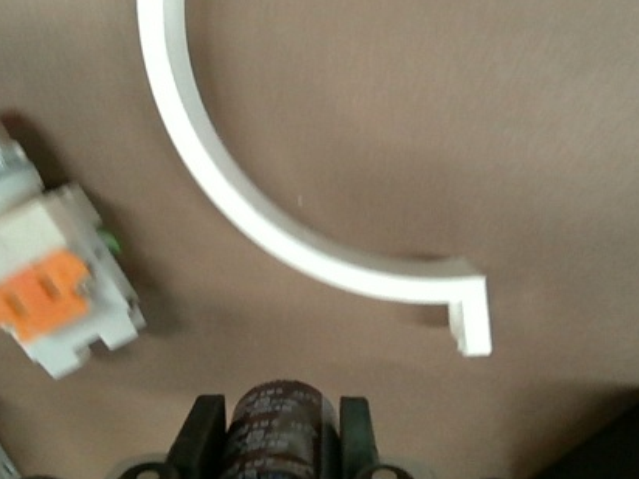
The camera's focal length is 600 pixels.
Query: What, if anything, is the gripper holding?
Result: It is holding a dark brown cylinder with pale printing between its two black fingers.
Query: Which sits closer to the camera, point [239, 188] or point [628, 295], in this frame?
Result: point [239, 188]
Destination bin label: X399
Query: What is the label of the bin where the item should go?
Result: X399
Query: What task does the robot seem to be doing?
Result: Picking and placing parts
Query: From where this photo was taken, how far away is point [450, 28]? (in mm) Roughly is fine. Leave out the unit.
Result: 175
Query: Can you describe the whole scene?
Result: A gripper with black fingers holds a dark, printed cylinder over a plain brown surface. A curved white strip with a bent end lies across the surface, and a pale grey and white part with an orange section sits at the left. A black shape shows in the lower right corner.
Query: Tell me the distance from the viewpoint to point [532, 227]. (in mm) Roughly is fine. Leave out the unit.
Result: 190
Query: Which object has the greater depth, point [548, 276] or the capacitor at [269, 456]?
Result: point [548, 276]
